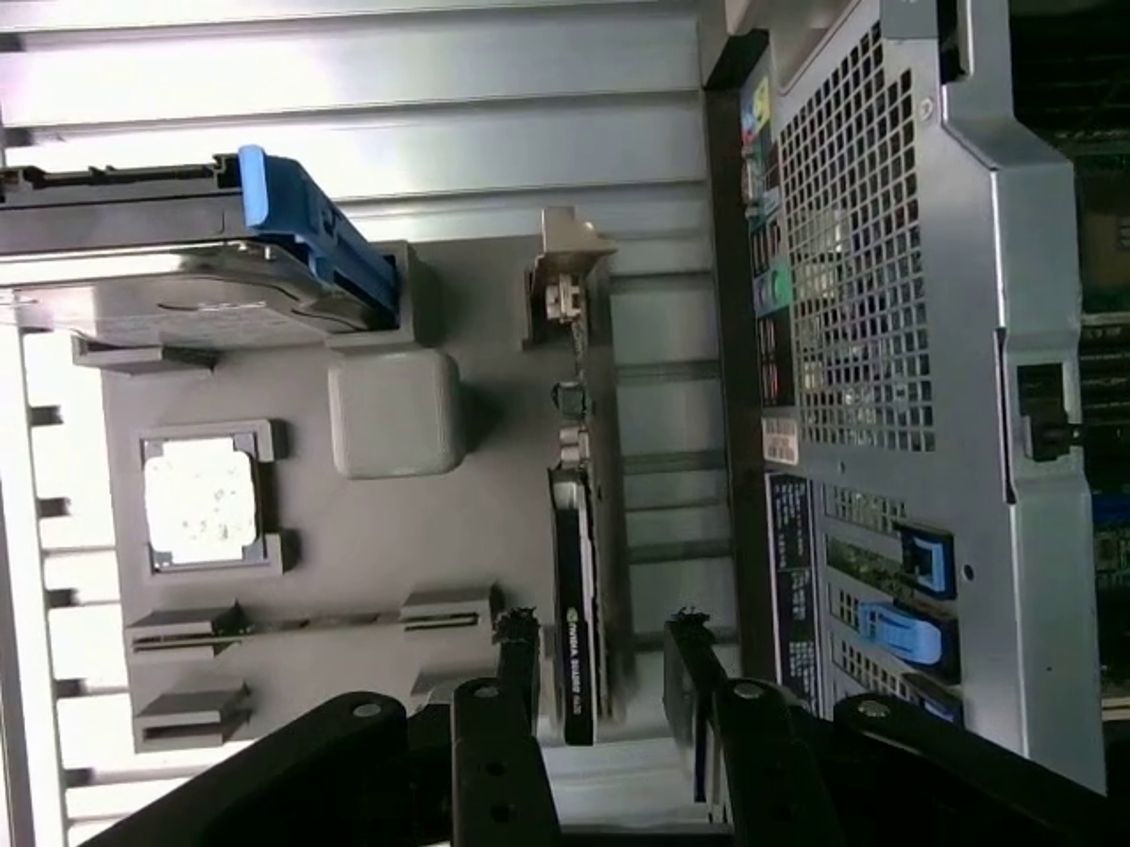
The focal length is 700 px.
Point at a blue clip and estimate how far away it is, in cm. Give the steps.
Pixel: (908, 636)
Edge pixels: (858, 613), (941, 652)
Size in pixels = √((941 - 858)² + (652 - 613)²) = 92 px
Real size ≈ 2.5 cm
Distance from the camera = focal length × real size / size in pixels = 700 × 2.5 / 92 = 19.0 cm
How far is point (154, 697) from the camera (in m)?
0.30
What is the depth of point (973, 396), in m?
0.15
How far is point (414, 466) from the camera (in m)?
0.16
